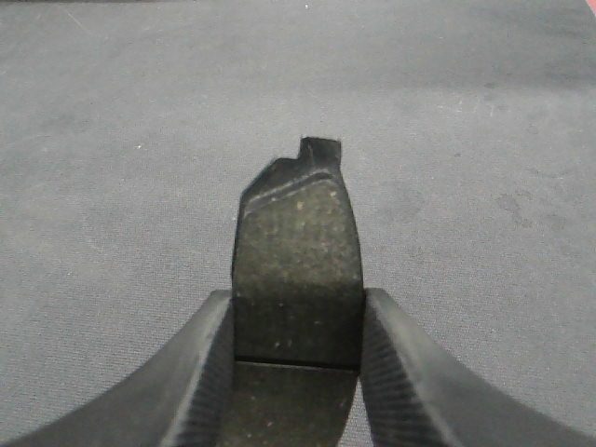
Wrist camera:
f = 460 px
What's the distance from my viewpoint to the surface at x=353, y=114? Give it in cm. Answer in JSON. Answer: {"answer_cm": 57.4}
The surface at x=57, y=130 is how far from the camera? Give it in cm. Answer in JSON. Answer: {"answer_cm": 59.3}
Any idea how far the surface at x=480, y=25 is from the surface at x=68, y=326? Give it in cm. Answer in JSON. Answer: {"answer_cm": 68.2}
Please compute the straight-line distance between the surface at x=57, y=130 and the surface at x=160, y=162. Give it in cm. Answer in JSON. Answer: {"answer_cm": 16.8}
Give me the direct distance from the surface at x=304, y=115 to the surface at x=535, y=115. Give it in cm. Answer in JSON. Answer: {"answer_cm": 27.2}
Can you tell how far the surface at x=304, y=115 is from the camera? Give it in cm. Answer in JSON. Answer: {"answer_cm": 57.9}
